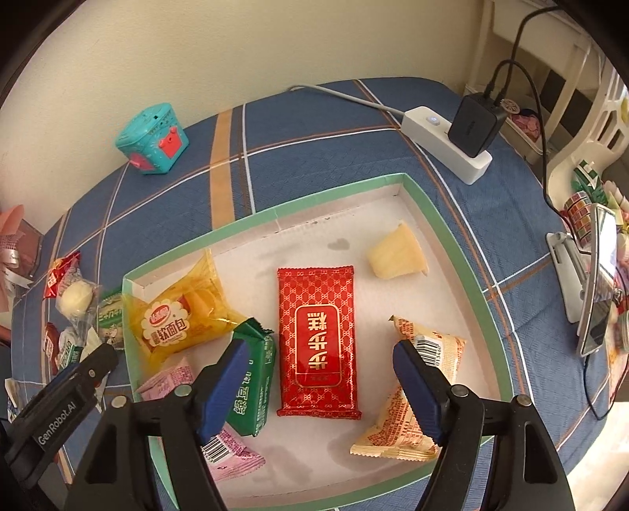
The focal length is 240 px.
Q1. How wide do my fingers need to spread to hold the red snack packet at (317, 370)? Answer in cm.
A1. 5.2 centimetres

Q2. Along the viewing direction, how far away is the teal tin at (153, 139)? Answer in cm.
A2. 21.4 centimetres

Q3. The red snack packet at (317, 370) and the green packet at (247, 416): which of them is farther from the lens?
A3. The red snack packet

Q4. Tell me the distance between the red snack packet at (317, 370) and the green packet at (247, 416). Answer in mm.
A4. 57 millimetres

